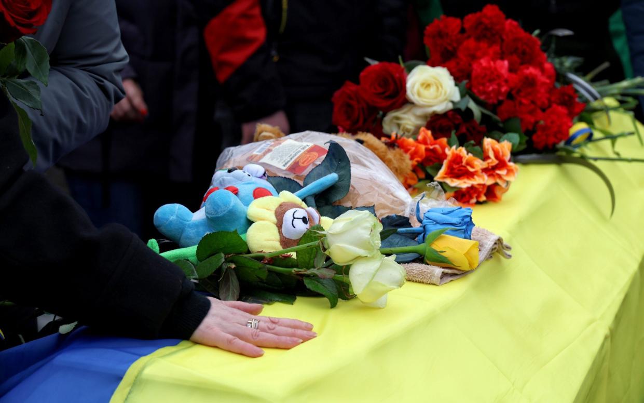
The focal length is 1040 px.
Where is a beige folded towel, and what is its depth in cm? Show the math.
Pixel: (451, 274)
Opposite edges: (409, 280), (507, 243)
Span in the image = √((507 − 409)² + (280 − 243)²) = 105 px
Physical span ≈ 15.6 cm
Depth = focal length × physical span ÷ span in the image = 1040 × 15.6 ÷ 105 = 154.5 cm
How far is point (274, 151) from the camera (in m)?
1.750
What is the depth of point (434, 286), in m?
1.523
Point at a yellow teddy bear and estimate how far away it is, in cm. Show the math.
Pixel: (280, 222)
Opposite edges: (246, 232), (331, 218)
Span in the image = √((331 − 246)² + (232 − 218)²) = 86 px
Physical span ≈ 12.1 cm
Depth = focal length × physical span ÷ span in the image = 1040 × 12.1 ÷ 86 = 146.3 cm
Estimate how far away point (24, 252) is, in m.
1.208
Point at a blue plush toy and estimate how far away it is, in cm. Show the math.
Pixel: (224, 205)
Opposite edges: (156, 228), (337, 174)
Span in the image = √((337 − 156)² + (228 − 174)²) = 189 px
Physical span ≈ 26.9 cm
Depth = focal length × physical span ÷ span in the image = 1040 × 26.9 ÷ 189 = 148.0 cm
